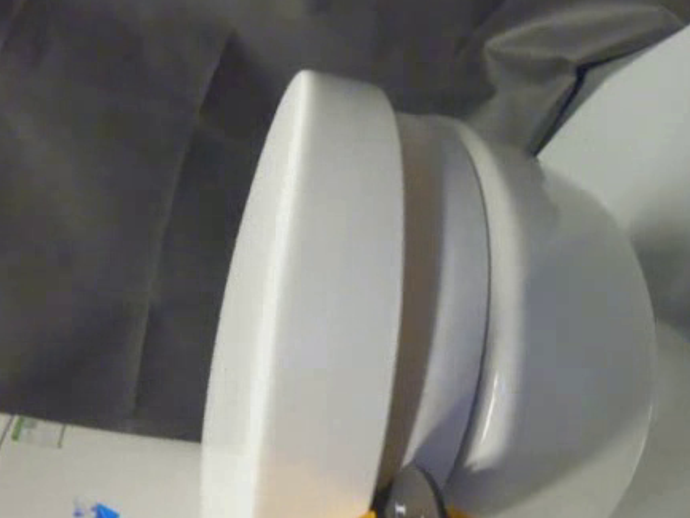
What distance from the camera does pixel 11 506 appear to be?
403 millimetres

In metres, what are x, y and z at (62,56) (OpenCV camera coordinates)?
(-0.499, -0.411, 0.720)

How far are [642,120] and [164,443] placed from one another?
0.800 metres

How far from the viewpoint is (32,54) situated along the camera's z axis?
695 millimetres

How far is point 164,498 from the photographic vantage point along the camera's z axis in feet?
1.630

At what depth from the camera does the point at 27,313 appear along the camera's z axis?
90.8 centimetres

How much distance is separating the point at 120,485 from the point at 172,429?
718 millimetres

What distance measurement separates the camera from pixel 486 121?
36.08 inches

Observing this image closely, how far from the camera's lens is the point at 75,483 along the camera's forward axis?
473mm

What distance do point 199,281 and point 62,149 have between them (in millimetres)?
412

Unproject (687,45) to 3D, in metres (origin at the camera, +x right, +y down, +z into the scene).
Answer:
(0.451, -0.361, 0.533)

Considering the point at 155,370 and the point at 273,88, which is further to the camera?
the point at 155,370

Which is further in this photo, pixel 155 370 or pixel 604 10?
pixel 155 370

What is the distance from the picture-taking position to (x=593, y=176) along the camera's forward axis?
0.670 metres

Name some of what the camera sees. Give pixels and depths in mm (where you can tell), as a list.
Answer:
- black cloth wall (99, 211): 877 mm
- seat (443, 289)
- bowl (571, 368)

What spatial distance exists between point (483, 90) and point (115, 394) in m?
1.071

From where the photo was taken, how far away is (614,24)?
0.633 meters
